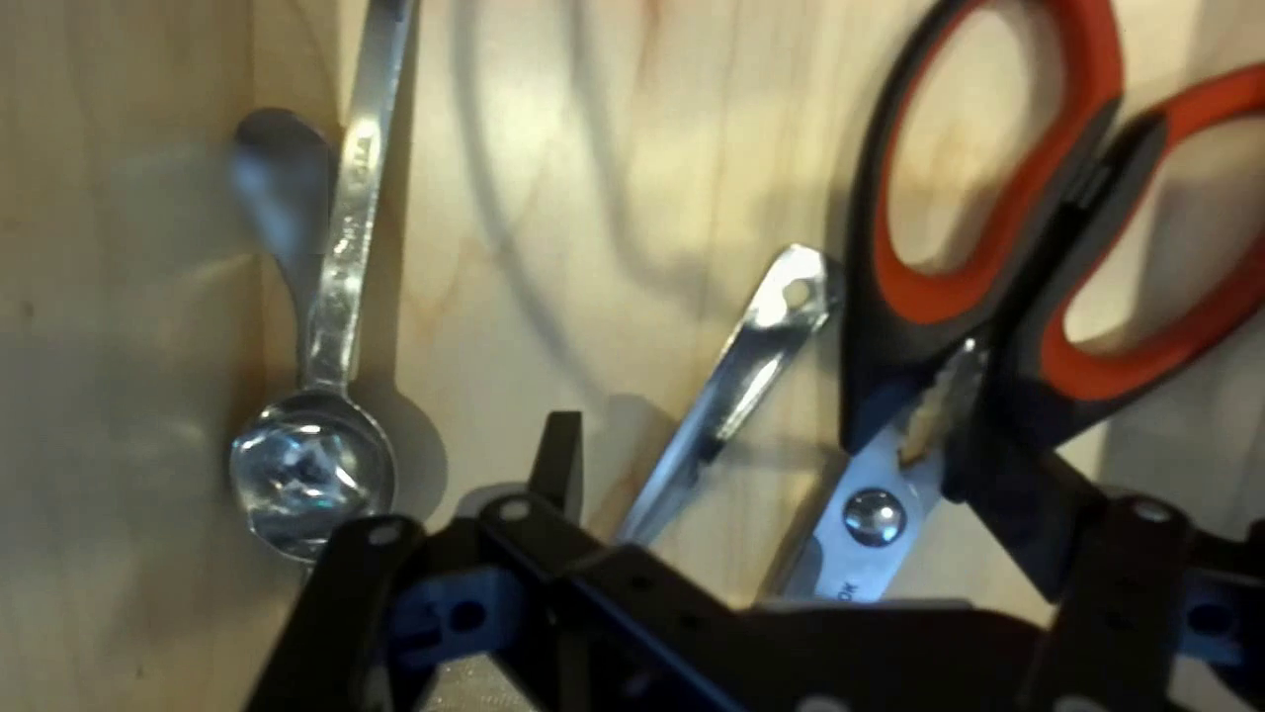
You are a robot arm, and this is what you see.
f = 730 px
For someone facing the lens head-on, which arm, left or right, could reach the pivot without crossing their body?
1. right
2. left
2
In a top-to-bottom list of what's in the photo, would the scissors be placed ahead of the pivot?
1. no
2. yes
2
From which side should air be blown at the pivot to move it away from the photo's middle, left or right?
1. left
2. right
1
